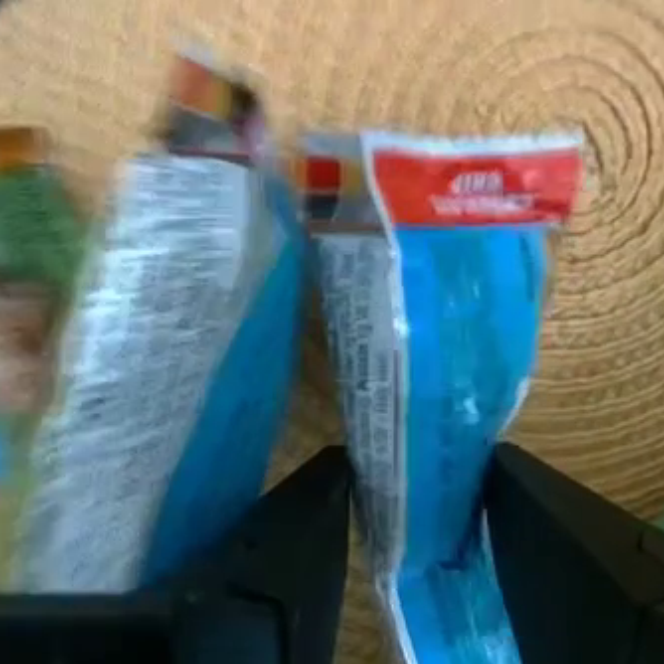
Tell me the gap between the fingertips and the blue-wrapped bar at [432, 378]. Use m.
Distance is 0.024m.
